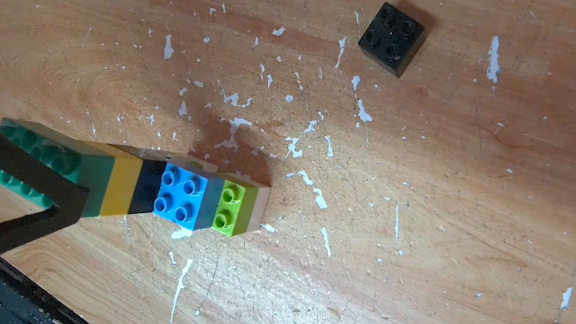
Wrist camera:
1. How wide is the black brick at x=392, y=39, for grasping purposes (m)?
That'd be about 0.035 metres.
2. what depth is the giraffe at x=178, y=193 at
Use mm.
About 233 millimetres.
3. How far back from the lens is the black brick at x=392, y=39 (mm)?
Estimated at 241 millimetres.
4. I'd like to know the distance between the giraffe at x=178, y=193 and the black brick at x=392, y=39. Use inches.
My estimate is 6.4 inches.
